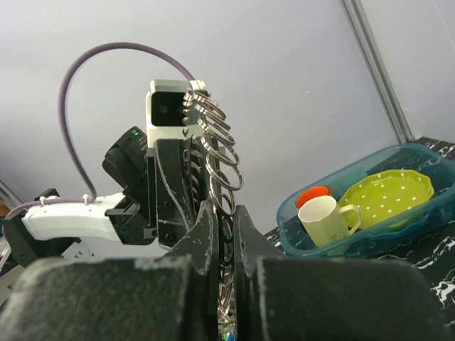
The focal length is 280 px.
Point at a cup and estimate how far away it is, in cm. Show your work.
Pixel: (321, 218)
Edges: (305, 227), (356, 206)
Size in the image = sqrt((356 - 305)^2 + (227 - 206)^2) = 55 px
True size: about 10.7 cm
Distance from the camera = focal length * true size / size in the image = 280 * 10.7 / 55 = 54.5 cm
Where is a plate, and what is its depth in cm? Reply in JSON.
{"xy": [384, 195], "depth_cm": 62.4}
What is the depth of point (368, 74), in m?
0.77
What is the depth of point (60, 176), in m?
0.78
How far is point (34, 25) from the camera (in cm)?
65.5
